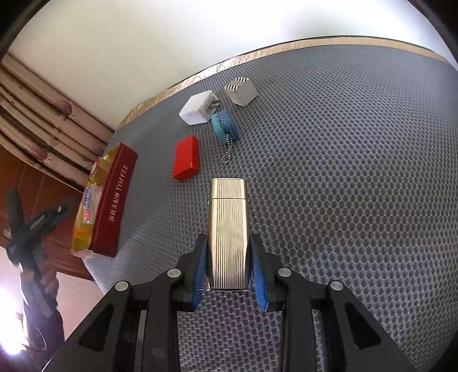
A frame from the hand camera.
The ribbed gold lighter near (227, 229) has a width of 2.7 cm.
